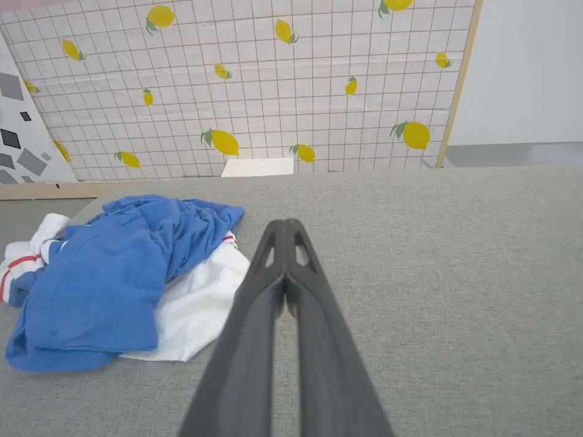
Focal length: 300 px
1. Would you say point <566, 71> or point <379, 218> is farther from the camera?
point <566, 71>
2. Relative to point <377, 330>, how far back does point <407, 158> sit?
~0.715 m
3. Tell me the distance from the viewpoint to point <265, 147>.
~0.930 m
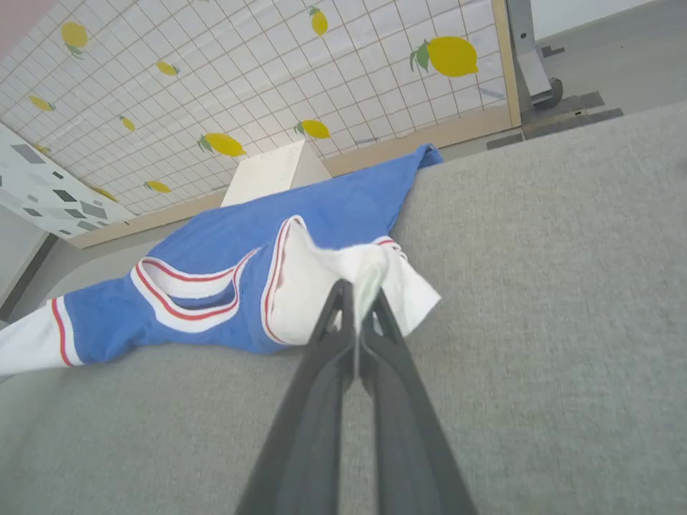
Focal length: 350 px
4. Would you say point <214, 370> or point <354, 457> is farther from the camera?
point <214, 370>
5. Relative to point <573, 230>, how far back does point <250, 400> sit?
~0.037 m
6. Tell me the distance from the viewpoint to point <159, 408>.
~0.279 m
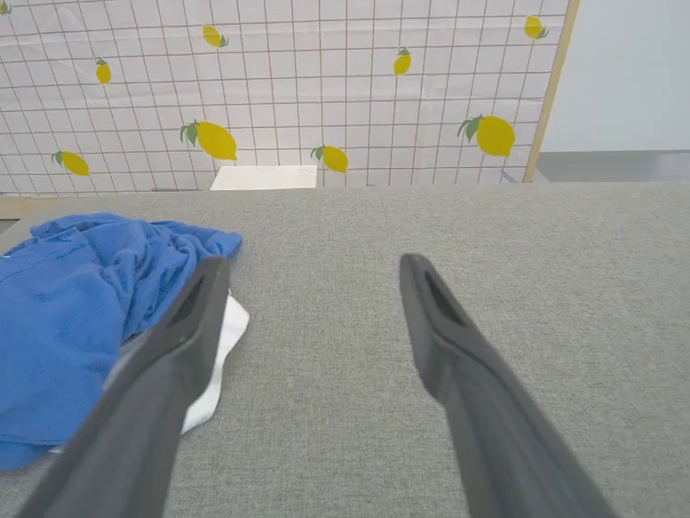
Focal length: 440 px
7. Would you say point <213, 104> or point <601, 373> is farther from the camera?
point <213, 104>
8. Relative to point <30, 331>, how far back does point <400, 60> sit?
~0.619 m
9. Tell me the distance from the viewpoint to point <327, 109>.
~0.868 m
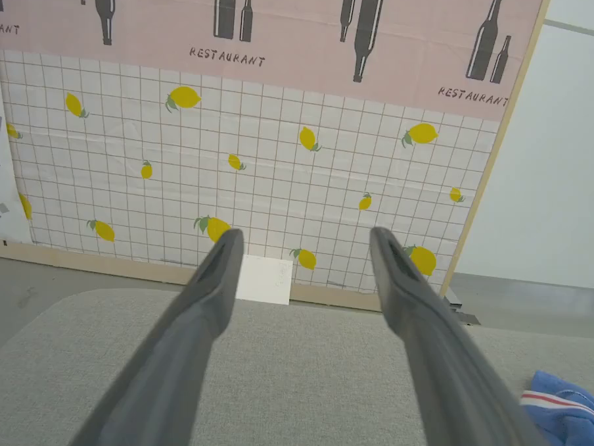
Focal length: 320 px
10. Would you say point <417, 13> or point <181, 156> is farther from the camera?
point <181, 156>
11. Tell me the distance from the viewpoint to point <299, 271>.
~0.958 m
